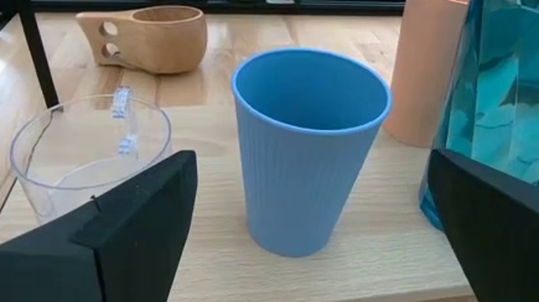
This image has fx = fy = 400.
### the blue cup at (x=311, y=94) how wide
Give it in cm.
Approx. 6.6 cm.

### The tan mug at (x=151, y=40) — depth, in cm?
Approx. 46.0 cm.

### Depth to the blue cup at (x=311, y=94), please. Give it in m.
Approx. 0.249 m.

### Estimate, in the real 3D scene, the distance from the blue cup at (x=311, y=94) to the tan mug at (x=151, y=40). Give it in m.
Approx. 0.274 m.

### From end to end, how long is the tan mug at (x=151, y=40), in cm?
Approx. 14.3 cm.

